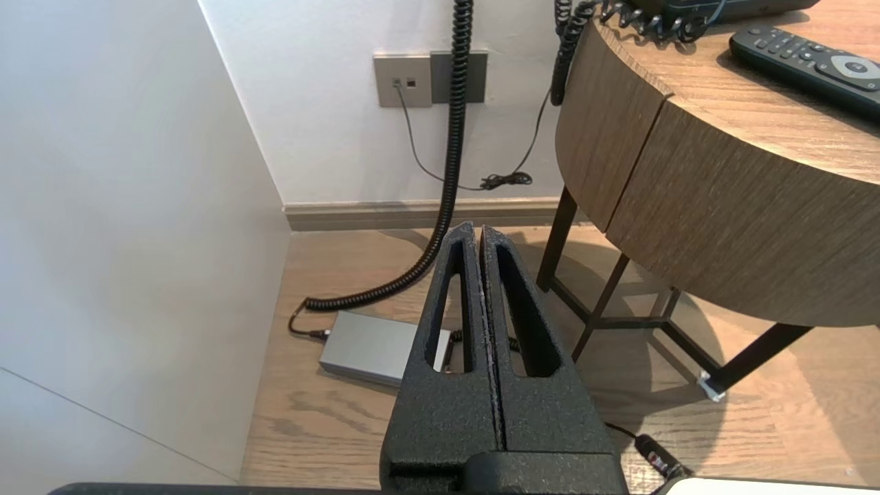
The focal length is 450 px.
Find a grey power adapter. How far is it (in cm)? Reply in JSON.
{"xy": [370, 348], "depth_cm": 79.4}
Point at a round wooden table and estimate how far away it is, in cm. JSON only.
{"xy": [721, 205], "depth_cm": 32.3}
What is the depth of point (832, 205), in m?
0.281
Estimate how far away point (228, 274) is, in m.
0.705
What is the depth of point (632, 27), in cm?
36.7
